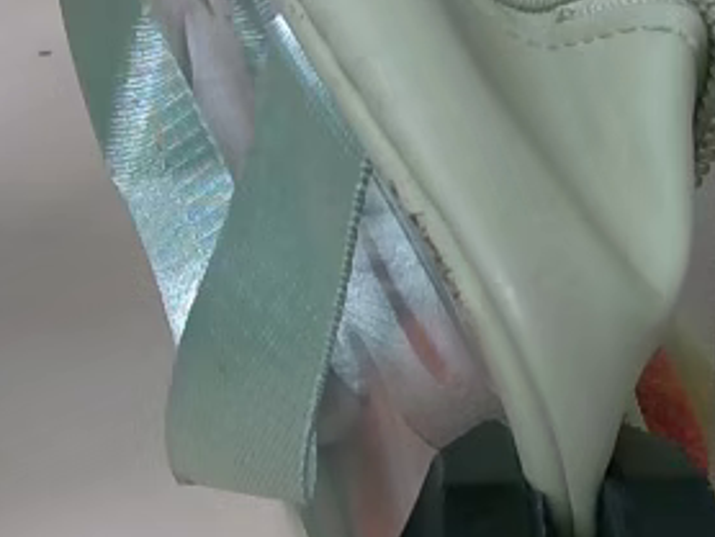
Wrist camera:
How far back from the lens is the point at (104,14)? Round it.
Its depth is about 21 cm.
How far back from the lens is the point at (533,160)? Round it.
Its depth is about 9 cm.
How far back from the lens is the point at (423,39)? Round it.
Its depth is about 9 cm.
